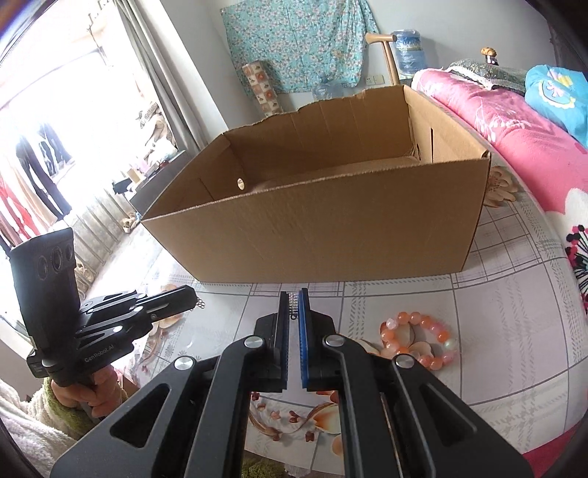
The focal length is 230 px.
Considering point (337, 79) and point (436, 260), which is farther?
point (337, 79)

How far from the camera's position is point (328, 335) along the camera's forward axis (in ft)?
0.270

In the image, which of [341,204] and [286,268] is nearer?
[341,204]

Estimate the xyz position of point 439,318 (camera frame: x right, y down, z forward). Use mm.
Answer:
(116, 58, 142)

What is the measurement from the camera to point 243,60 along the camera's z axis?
1561 mm

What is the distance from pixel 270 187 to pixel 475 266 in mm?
316

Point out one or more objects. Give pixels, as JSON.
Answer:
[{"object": "orange bead bracelet", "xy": [419, 340]}]

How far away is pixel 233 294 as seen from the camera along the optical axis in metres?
0.240

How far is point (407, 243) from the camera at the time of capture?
144 mm

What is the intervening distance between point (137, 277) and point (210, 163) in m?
1.403

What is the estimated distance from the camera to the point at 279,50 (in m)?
1.458

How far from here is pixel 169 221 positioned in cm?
18.1

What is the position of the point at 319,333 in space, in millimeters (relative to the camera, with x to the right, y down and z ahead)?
(12, 37, 88)

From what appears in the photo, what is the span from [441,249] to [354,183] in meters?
0.089

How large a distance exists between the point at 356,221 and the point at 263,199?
0.197 ft

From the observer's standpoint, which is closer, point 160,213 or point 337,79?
point 160,213

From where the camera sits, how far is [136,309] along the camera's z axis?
13.6cm

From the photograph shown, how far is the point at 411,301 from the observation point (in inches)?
6.40
